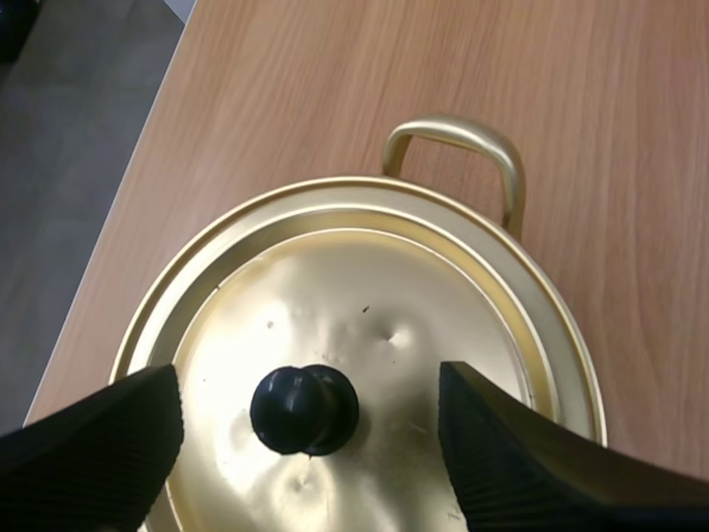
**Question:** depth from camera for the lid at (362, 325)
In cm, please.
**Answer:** 15.6 centimeters

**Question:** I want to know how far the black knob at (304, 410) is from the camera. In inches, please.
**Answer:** 4.9 inches

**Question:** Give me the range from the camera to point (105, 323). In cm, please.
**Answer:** 28.2 centimeters

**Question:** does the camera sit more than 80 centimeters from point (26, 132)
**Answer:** Yep

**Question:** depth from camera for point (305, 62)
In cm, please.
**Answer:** 29.7 centimeters

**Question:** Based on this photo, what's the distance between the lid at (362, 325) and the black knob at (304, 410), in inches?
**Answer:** 1.6 inches

